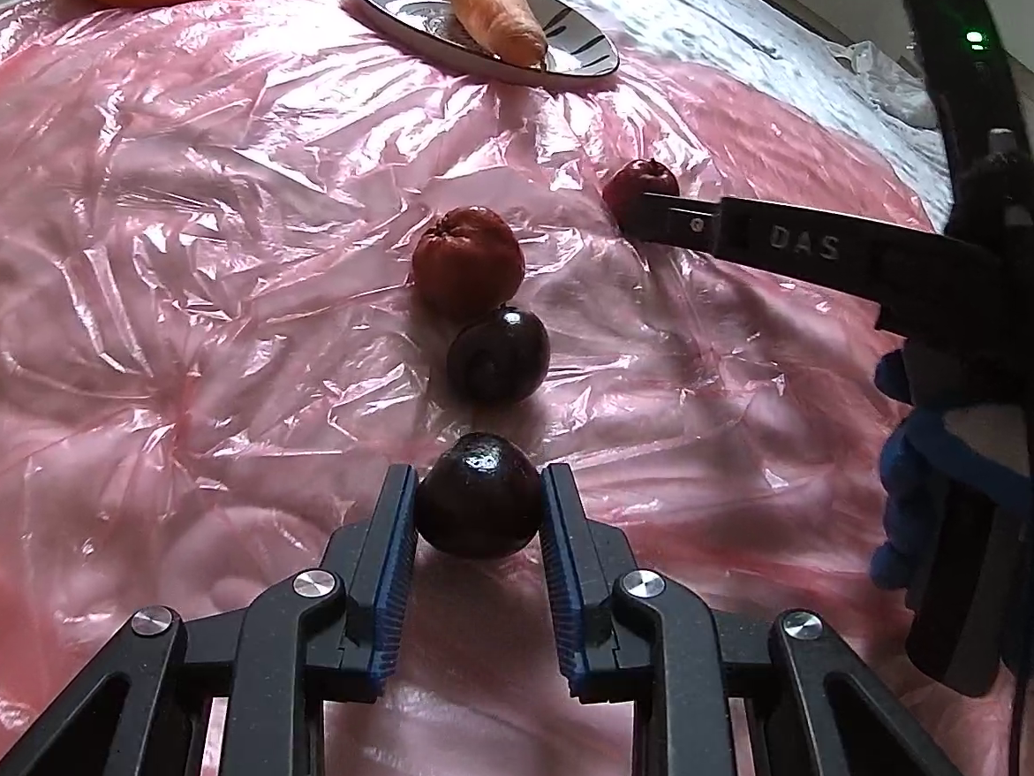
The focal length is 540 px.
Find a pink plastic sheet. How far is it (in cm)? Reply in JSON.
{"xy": [100, 340], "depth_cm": 11.5}
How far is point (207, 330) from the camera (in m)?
0.130
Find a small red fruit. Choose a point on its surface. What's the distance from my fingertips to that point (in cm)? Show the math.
Where the fingertips would meet: at (472, 481), depth ≈ 13.1 cm
Small red fruit: at (468, 261), depth ≈ 15.7 cm
Forward = object depth − fingertip depth = 15.7 − 13.1 = 2.6 cm
Right of the fingertips ≈ -0.1 cm
Down from the fingertips ≈ -5.8 cm
Total distance = √(forward² + right² + down²) = √(2.6² + (-0.1)² + (-5.8)²) = 6.4 cm
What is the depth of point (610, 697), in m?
0.061
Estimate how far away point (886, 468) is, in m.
0.129
